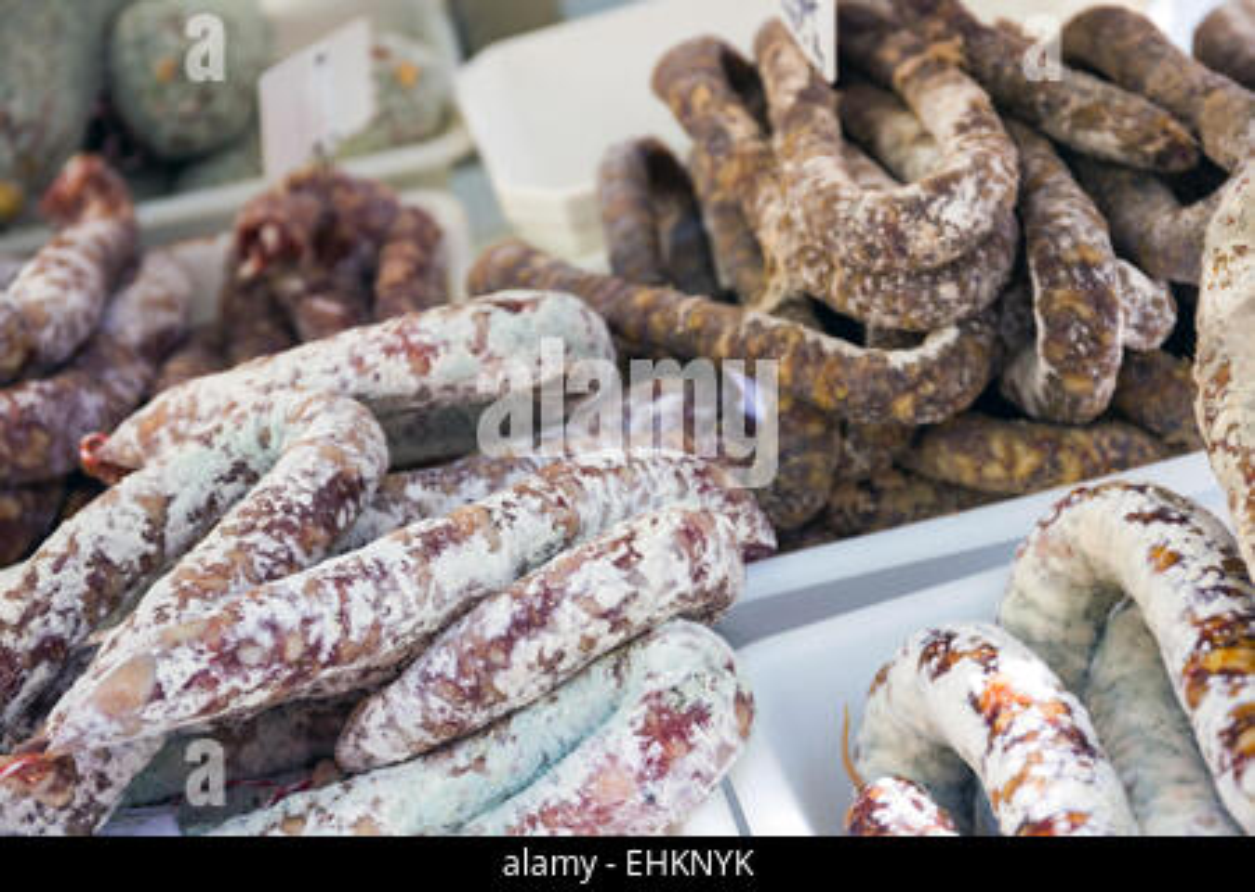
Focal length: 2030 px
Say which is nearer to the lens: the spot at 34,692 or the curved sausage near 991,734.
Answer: The curved sausage near 991,734
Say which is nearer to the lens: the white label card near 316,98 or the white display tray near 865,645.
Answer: The white display tray
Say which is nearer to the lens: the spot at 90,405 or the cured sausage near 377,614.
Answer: The cured sausage near 377,614
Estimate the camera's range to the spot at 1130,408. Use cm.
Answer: 65.0 centimeters
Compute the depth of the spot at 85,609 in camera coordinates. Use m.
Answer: 0.562 meters
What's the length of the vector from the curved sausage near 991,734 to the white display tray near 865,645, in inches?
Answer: 3.4 inches
